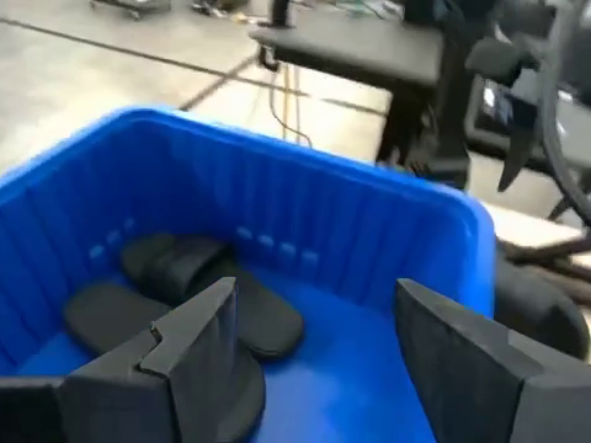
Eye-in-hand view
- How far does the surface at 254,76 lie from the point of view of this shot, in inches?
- About 121.9 in from the camera.
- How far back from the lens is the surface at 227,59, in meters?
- Somewhere near 3.319 m.
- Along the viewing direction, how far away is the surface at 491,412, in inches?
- I'd estimate 2.6 in.
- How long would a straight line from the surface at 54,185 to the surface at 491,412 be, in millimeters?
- 441 mm or so.
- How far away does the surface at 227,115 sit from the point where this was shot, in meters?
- It's roughly 2.651 m from the lens.
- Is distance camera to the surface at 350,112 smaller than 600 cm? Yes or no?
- yes
